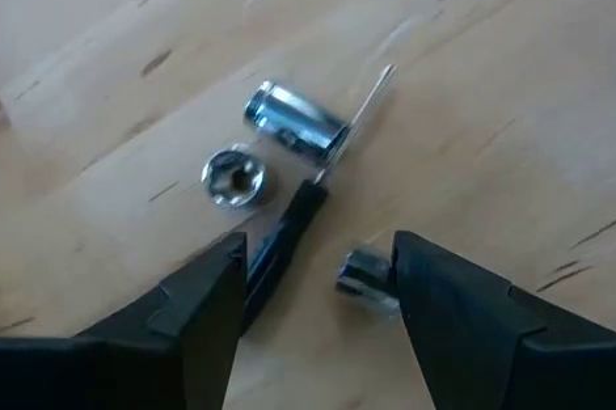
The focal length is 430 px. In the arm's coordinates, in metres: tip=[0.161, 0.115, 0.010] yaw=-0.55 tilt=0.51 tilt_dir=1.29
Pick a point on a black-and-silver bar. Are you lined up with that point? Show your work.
Black-and-silver bar: pixel (291, 233)
Going straight down, the gripper lands at: (330, 250)
Error right in the image ≈ -0.011 m
Error up in the image ≈ 0.005 m
Image right, in the arm's axes = (cos(yaw), sin(yaw)) = (cos(-0.55), sin(-0.55)) = (0.853, -0.523)
Image up, in the arm's axes = (-sin(yaw), cos(yaw)) = (0.523, 0.853)
Move = error right · image right + error up · image up = -0.011 · (0.853, -0.523) + 0.005 · (0.523, 0.853) = (-0.007, 0.010) m
Target = tip + move = (0.161, 0.115) + (-0.007, 0.010) = (0.154, 0.125) m
Length of the move = √((-0.007)² + 0.010²) = 0.012 m
Lined up (within 0.02 m)? 0.012 < 0.02, so yes
